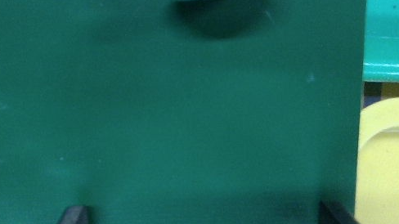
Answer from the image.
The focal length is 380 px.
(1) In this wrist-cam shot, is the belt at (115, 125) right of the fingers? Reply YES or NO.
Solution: NO.
